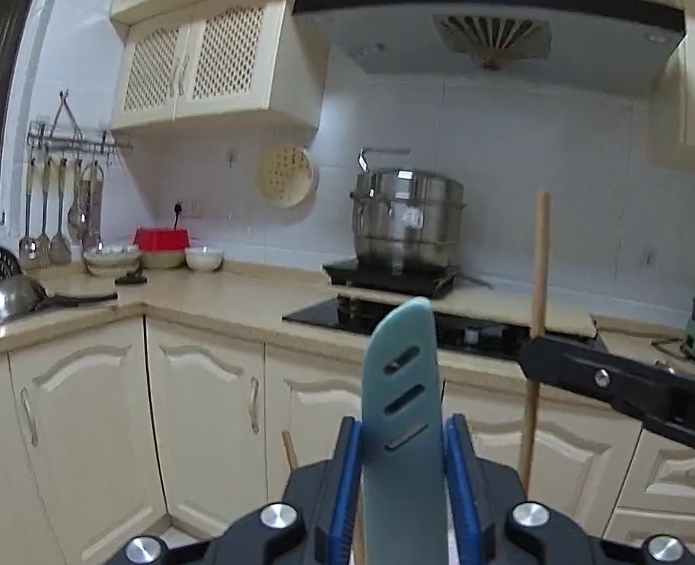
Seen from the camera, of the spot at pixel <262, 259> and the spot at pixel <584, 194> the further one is the spot at pixel <262, 259>.
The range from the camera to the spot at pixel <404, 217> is 103.5 centimeters.
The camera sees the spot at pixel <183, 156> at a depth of 173.4 centimeters.
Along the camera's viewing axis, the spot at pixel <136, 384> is 112.0 centimeters out.
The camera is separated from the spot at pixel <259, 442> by 102.9 centimeters.
